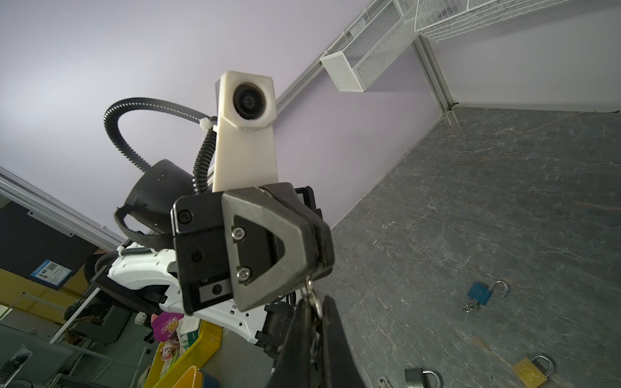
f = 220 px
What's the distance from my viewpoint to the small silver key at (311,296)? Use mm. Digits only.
90
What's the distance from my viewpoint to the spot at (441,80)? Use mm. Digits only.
715
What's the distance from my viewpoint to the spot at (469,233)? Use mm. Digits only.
436
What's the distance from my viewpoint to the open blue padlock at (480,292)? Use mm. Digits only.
357
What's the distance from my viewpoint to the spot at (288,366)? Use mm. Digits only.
60
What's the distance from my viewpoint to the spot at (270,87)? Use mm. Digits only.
148
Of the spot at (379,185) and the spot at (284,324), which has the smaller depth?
spot at (284,324)
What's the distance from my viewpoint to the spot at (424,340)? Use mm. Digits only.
375
